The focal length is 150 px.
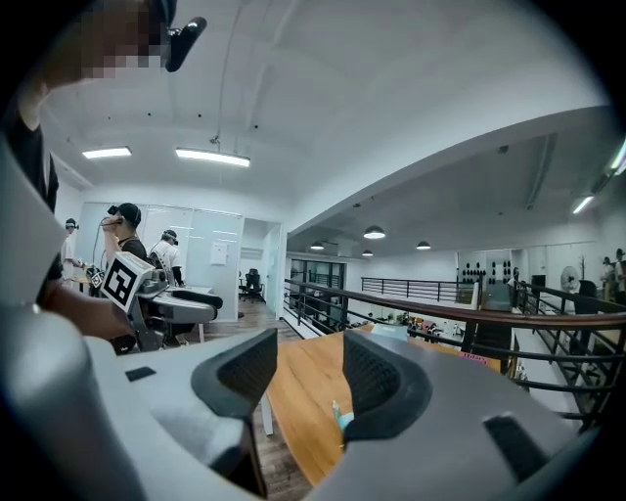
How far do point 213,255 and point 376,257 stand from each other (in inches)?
291.42

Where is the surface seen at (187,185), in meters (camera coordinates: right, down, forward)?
(-2.723, -1.535, 2.441)

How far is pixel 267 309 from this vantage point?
4000 millimetres

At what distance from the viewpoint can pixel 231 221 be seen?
2932 mm

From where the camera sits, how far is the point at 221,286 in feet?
9.01

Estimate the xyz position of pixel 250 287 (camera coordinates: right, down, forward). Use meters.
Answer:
(-2.152, 1.072, 4.827)

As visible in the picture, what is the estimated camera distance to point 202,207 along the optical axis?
2612 mm

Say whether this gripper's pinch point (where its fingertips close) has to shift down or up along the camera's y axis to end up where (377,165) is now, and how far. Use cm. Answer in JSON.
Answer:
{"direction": "up", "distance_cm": 100.5}

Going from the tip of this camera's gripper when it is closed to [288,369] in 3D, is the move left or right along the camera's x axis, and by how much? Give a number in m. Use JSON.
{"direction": "left", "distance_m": 0.108}

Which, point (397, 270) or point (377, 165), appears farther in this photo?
point (397, 270)

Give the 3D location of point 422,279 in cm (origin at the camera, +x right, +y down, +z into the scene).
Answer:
(471.1, 100.1, 550.7)

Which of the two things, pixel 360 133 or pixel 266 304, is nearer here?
pixel 360 133

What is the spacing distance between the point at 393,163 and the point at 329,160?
134.6 centimetres

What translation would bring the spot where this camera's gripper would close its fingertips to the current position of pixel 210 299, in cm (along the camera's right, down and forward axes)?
(-19.3, 3.3, 14.3)

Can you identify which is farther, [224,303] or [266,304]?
[266,304]

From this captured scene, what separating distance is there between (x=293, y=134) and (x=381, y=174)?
2.01 metres

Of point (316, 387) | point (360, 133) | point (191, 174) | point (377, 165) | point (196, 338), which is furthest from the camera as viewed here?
point (191, 174)

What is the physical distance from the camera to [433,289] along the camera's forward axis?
16.690ft

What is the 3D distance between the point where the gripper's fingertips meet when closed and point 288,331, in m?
3.02

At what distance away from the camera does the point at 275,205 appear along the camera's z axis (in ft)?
11.02

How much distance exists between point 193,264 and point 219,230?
89.0cm

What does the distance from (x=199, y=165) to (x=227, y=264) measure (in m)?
2.26

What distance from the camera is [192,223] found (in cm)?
251.3

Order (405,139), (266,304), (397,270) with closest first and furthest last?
1. (405,139)
2. (266,304)
3. (397,270)

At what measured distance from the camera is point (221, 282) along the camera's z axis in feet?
9.03

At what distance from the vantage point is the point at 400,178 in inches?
47.79

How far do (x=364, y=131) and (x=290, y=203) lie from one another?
7.863 ft
